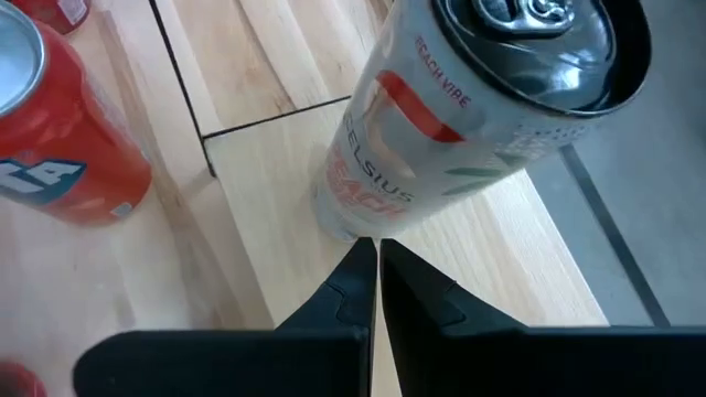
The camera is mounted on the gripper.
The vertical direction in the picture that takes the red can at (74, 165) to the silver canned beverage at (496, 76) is up.
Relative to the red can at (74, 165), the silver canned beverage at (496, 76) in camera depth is closer.
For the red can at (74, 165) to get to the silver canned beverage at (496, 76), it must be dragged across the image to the right.
